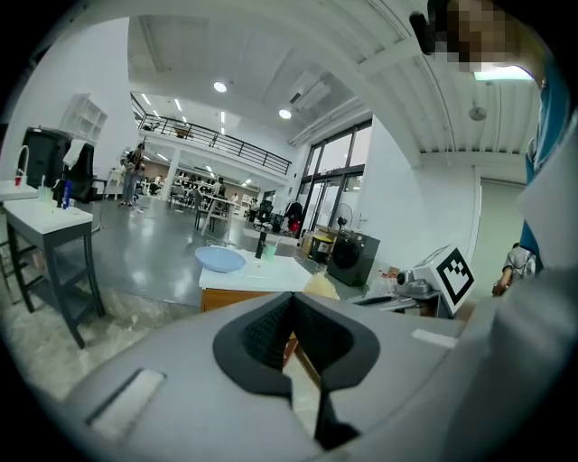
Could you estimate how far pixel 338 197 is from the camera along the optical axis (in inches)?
148.98

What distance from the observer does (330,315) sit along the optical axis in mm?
69

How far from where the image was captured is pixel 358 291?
6.034 ft

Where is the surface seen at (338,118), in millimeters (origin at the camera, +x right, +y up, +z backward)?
(1553, 3582, -3640)

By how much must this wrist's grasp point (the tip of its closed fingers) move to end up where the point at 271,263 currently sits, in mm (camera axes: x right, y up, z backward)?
(-129, -167, -725)

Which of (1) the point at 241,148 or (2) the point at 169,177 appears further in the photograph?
(1) the point at 241,148

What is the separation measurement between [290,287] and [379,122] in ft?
13.28

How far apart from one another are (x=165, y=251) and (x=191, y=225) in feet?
4.86

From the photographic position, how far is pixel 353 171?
3.38m

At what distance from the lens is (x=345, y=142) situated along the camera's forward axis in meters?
3.87

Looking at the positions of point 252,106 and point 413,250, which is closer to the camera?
point 413,250

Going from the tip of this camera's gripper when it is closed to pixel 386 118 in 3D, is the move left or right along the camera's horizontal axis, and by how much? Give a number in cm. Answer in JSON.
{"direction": "right", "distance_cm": 116.4}

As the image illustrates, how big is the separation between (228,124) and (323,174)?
4.42 meters

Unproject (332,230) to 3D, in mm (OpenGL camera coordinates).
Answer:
(1011, -65, -3201)

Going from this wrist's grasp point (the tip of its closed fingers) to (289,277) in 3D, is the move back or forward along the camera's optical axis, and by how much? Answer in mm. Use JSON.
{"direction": "forward", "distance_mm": 607}

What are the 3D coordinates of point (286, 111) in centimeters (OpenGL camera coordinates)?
(-14.9, 438.2, -421.9)

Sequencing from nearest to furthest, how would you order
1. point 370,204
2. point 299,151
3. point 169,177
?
1. point 370,204
2. point 169,177
3. point 299,151

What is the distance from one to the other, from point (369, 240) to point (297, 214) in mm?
3289

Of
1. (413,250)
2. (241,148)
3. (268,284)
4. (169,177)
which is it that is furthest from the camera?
(241,148)

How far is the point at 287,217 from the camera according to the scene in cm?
511.6

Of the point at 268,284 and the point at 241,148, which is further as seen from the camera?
the point at 241,148

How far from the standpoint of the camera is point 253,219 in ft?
16.74

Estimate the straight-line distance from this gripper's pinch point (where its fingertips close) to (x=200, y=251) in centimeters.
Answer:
62.9

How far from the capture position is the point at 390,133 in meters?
1.39

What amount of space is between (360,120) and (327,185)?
2311mm

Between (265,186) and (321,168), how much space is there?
8.875 ft

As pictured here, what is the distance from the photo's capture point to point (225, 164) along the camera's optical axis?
4.84 m
